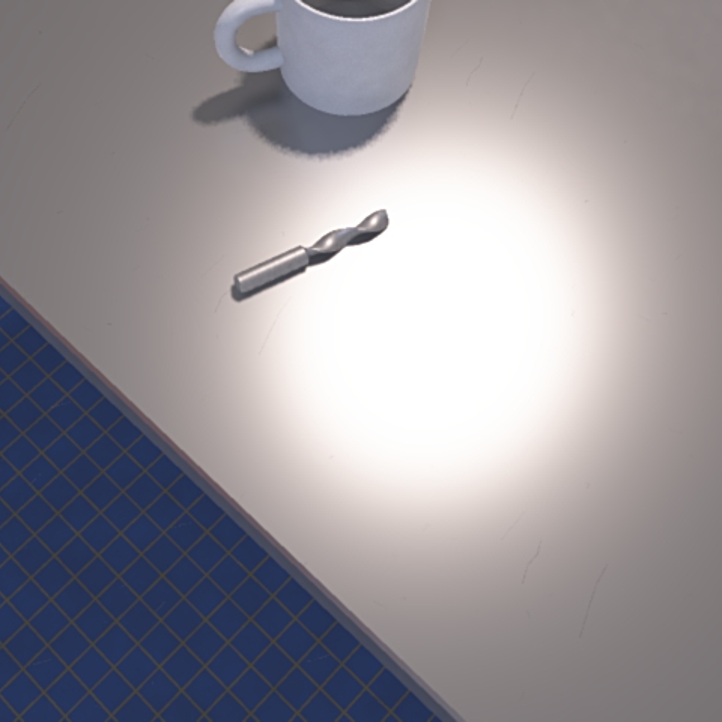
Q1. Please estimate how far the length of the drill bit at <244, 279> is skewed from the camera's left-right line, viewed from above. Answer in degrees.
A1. 29

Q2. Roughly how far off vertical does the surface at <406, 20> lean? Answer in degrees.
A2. 0

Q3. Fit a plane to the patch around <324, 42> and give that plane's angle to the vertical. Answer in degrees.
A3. 0

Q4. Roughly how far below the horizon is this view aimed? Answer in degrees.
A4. 65

